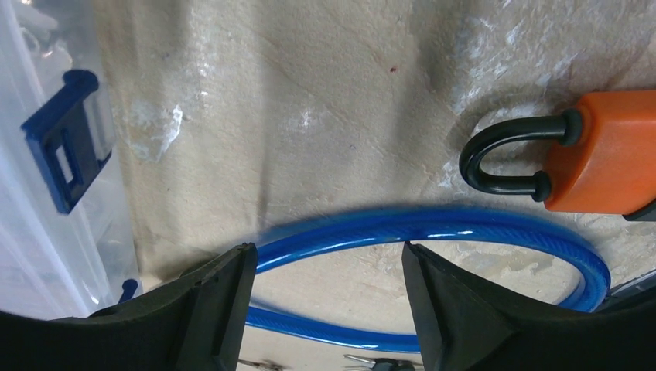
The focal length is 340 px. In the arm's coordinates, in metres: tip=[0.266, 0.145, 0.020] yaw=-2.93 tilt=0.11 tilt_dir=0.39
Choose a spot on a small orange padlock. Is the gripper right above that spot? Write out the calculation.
Small orange padlock: at (595, 178)
Going straight down, the gripper lands at: (330, 247)
Offset right in the picture ≈ 0.080 m
Offset up in the picture ≈ 0.057 m
Picture right, in the arm's axes = (cos(yaw), sin(yaw)) = (cos(-2.93), sin(-2.93)) = (-0.978, -0.210)
Picture up, in the arm's axes = (-sin(yaw), cos(yaw)) = (0.210, -0.978)
Move = offset right × picture right + offset up × picture up = 0.080 × (-0.978, -0.210) + 0.057 × (0.210, -0.978) = (-0.066, -0.073) m
Goal = tip + move = (0.266, 0.145) + (-0.066, -0.073) = (0.200, 0.072) m
Distance to move = √((-0.066)² + (-0.073)²) = 0.098 m
Lined up (within 0.02 m)? 0.098 ≥ 0.02, so no
